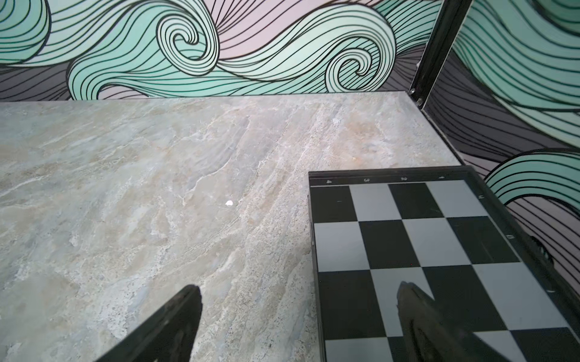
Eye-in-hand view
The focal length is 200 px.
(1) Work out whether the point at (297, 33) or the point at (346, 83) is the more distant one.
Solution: the point at (346, 83)
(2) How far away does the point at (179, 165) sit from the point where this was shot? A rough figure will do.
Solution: about 28 cm
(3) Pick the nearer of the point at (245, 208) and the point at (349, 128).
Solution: the point at (245, 208)
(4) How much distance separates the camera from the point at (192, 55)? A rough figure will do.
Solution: about 40 cm
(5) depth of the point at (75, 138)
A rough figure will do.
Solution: about 31 cm
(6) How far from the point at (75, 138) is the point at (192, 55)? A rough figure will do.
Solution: about 24 cm
